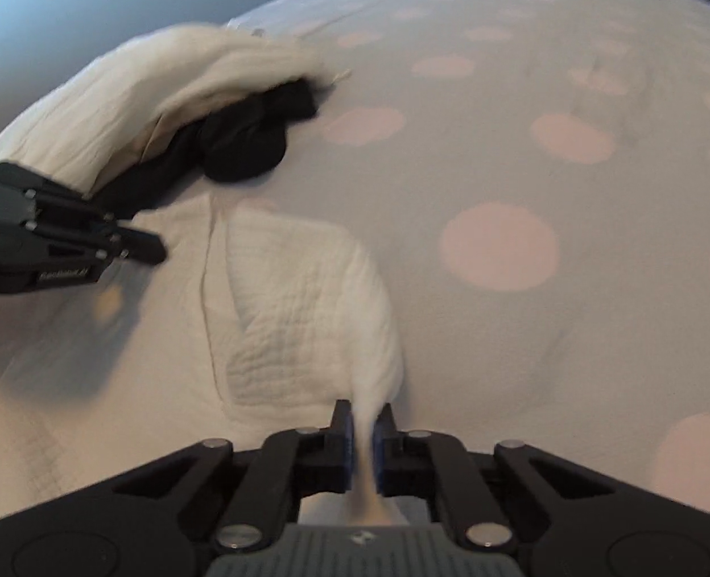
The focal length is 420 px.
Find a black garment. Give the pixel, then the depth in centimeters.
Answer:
[247, 144], 32.7 centimeters

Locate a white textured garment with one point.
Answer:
[304, 299]

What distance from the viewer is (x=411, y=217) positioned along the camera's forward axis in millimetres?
291

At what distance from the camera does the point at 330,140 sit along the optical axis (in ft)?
1.238

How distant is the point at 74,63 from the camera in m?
1.201

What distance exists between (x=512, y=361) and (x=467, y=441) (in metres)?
0.050

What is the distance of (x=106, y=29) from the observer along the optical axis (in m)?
1.235

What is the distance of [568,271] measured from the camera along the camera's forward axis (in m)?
0.238

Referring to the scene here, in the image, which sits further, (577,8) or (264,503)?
(577,8)

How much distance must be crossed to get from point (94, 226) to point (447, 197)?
24.2cm

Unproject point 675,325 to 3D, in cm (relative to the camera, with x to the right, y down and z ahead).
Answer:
(18.7, 1.9, 19.9)

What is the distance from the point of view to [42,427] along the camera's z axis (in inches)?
9.19

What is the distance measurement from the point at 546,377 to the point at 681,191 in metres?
0.218

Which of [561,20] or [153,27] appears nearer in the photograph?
[561,20]

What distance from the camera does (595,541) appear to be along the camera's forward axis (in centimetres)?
4.8

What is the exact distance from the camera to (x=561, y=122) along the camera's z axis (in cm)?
34.3

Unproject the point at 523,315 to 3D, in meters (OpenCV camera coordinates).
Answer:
(0.093, 0.014, 0.226)

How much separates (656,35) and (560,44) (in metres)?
0.254
